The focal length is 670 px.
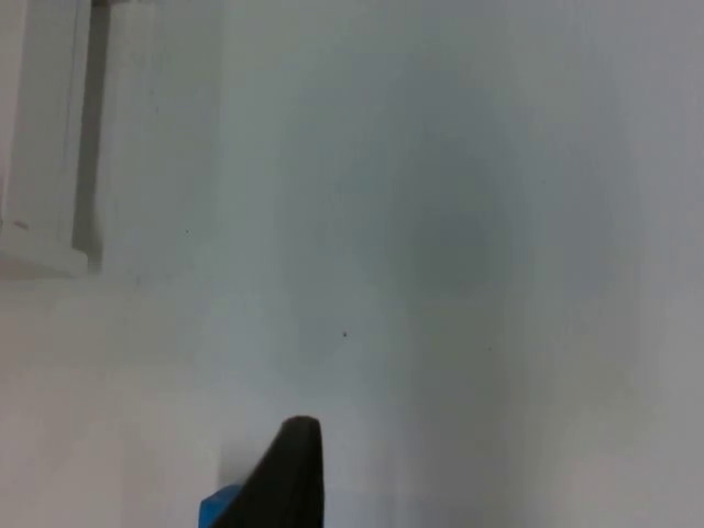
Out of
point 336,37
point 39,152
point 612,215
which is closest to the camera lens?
point 39,152

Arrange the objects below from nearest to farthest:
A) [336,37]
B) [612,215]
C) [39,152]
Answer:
[39,152] → [612,215] → [336,37]

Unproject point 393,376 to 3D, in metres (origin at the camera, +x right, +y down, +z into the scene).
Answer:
(0.022, 0.048, 0.344)

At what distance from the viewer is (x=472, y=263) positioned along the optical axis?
352mm

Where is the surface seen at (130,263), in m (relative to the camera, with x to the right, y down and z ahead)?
(-0.118, -0.011, 0.362)

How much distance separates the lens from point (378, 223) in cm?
35.8

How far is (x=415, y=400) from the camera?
0.34 m

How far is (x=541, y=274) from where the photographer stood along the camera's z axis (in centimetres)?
34.9

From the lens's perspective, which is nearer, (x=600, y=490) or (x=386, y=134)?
(x=600, y=490)

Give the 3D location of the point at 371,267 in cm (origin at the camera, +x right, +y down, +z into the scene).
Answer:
(1.1, -0.8, 35.4)

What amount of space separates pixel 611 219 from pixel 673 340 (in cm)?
6.9

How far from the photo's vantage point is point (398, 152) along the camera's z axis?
0.36m

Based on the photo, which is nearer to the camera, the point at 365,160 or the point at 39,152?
the point at 39,152

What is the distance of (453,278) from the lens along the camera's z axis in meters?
0.35

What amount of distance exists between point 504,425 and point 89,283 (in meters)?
0.23

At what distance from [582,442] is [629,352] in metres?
0.05

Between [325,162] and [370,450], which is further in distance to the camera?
[325,162]

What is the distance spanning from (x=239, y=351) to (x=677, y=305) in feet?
0.74

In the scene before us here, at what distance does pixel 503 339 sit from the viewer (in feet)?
1.13

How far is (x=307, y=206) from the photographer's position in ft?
1.19

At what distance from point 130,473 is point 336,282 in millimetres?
143

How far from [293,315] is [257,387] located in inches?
1.64

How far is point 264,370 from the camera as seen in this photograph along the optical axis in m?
0.35
